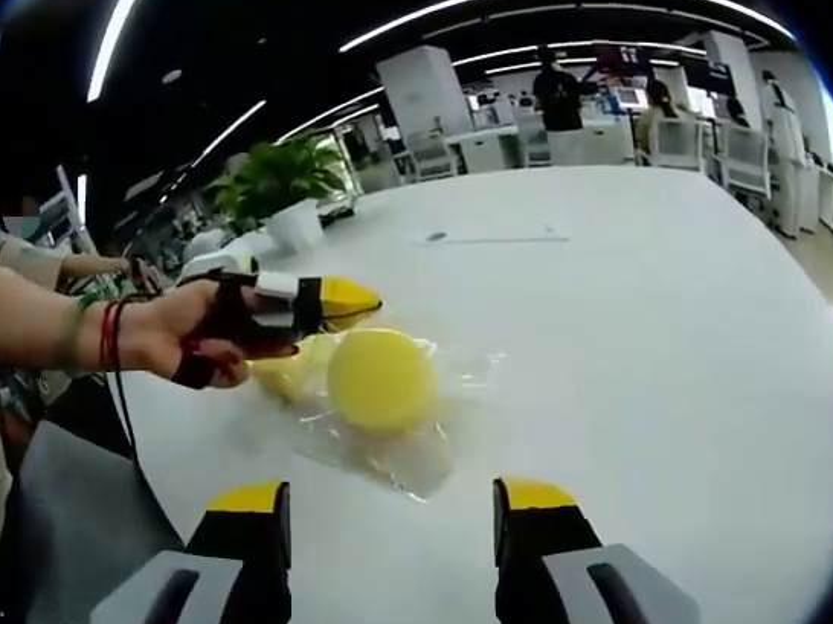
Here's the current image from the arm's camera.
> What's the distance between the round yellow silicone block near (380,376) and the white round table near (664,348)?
~10.0 in
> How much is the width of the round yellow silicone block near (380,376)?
~3.2 in
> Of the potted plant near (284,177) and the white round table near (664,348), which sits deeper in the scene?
The potted plant
